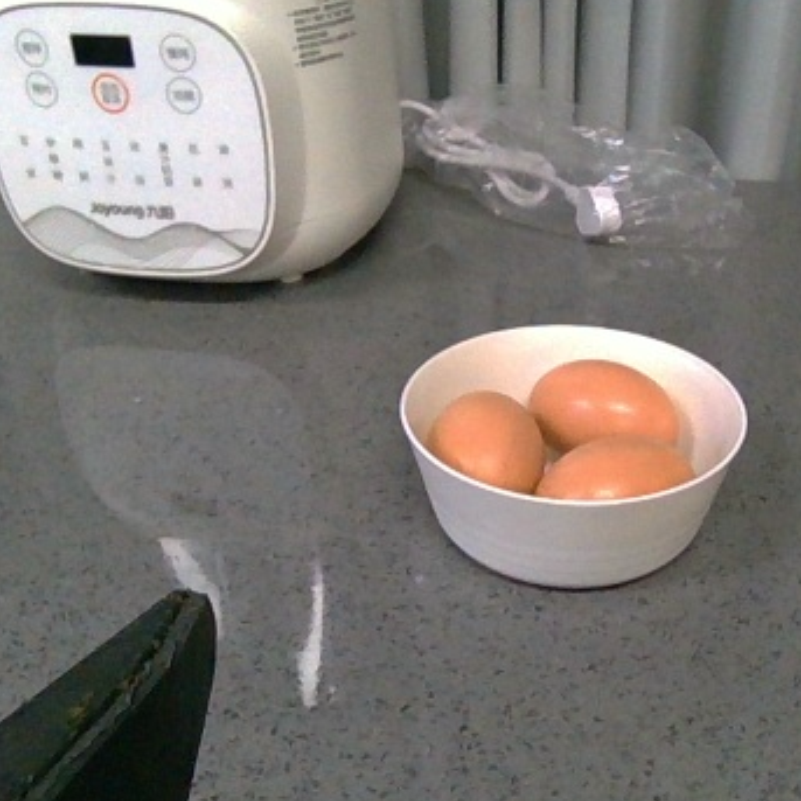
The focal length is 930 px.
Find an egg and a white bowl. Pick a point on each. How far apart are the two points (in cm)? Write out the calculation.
Egg: pixel (484, 433), depth ~ 31.5 cm
White bowl: pixel (531, 538), depth ~ 29.1 cm
Difference in the image plane ~ 3.5 cm
Depth difference = 31.5 - 29.1 = 2.4 cm
Distance = sqrt(difference in the image plane**2 + depth difference**2) = sqrt(3.5**2 + 2.4**2) = 4.2 cm
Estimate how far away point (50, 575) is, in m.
0.316
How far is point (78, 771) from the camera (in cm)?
7.2
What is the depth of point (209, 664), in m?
0.099
